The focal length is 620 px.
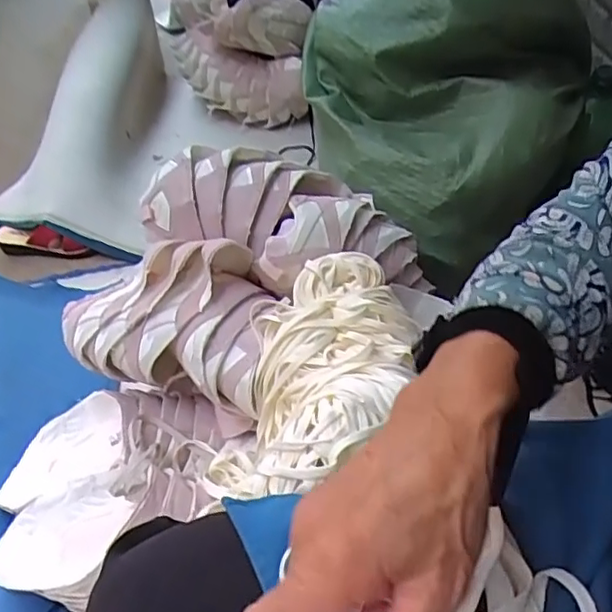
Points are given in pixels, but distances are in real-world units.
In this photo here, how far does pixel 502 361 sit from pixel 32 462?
703 mm

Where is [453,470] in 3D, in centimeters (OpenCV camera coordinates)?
(5.9, 6.6, 24.5)

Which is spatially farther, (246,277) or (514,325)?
(246,277)

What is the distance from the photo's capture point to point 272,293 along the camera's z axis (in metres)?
0.76

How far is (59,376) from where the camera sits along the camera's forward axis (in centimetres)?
93.5

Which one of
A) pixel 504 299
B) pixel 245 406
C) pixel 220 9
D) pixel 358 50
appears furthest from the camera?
pixel 220 9

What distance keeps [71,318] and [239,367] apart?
0.24m

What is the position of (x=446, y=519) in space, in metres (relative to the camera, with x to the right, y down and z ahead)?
(0.054, 0.083, 0.239)

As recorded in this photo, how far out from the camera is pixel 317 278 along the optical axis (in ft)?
2.18

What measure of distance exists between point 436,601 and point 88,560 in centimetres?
52.6

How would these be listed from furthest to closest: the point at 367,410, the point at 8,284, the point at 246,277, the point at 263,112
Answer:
the point at 263,112 → the point at 8,284 → the point at 246,277 → the point at 367,410

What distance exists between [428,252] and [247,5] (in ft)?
2.88

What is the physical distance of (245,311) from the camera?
0.68 metres

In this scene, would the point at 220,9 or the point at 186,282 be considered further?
the point at 220,9

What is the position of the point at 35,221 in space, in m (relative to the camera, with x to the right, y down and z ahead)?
(-0.550, -0.172, 1.251)

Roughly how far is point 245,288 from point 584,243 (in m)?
0.47

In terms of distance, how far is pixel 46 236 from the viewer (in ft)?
4.05

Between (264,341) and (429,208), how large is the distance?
14.38 inches

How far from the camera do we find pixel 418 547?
23.2cm

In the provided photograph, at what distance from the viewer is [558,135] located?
0.88 meters

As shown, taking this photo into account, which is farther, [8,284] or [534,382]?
[8,284]

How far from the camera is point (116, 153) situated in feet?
4.97

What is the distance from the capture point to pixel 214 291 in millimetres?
693
